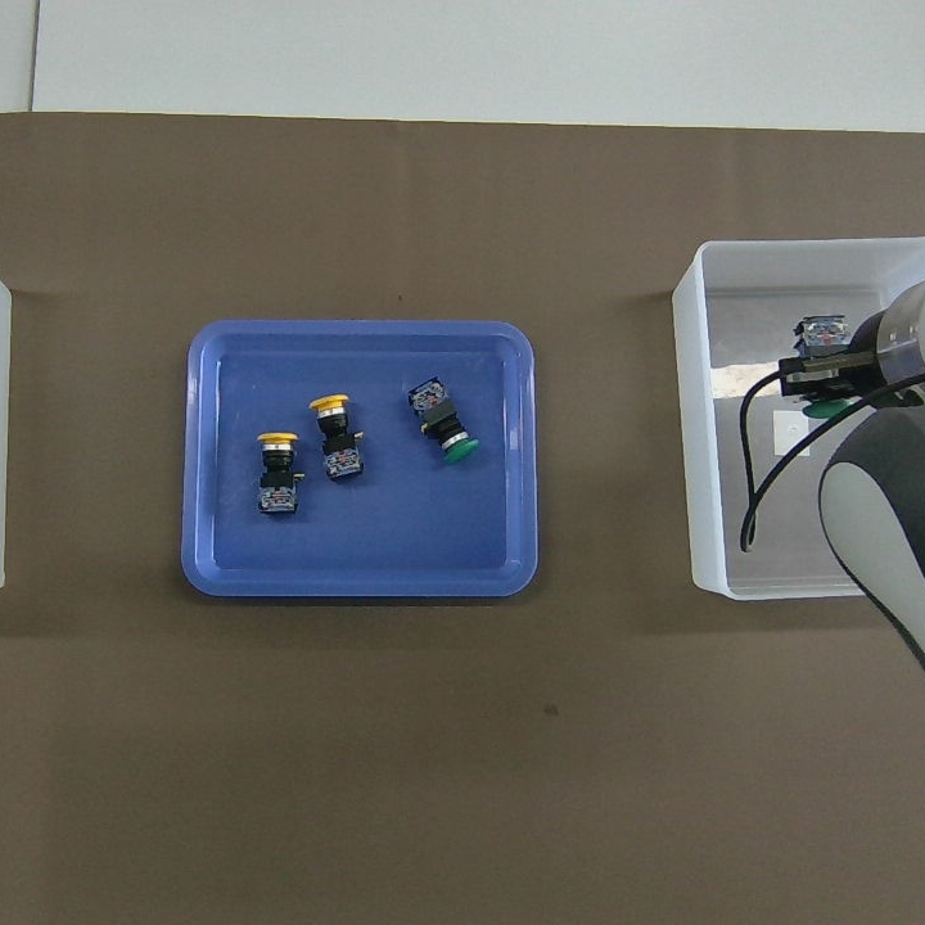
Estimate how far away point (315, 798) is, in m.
0.838
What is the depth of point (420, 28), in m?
0.950
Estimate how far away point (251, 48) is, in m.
0.941
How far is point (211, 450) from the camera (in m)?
0.865
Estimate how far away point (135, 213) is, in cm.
91.3
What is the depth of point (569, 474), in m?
0.884
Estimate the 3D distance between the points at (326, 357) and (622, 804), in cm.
52.3
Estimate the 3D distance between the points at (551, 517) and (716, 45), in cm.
55.0
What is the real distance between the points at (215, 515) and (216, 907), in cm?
36.6
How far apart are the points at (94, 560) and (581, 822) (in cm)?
53.3
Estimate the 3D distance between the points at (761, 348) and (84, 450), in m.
0.691
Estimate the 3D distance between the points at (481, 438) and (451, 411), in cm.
4.4
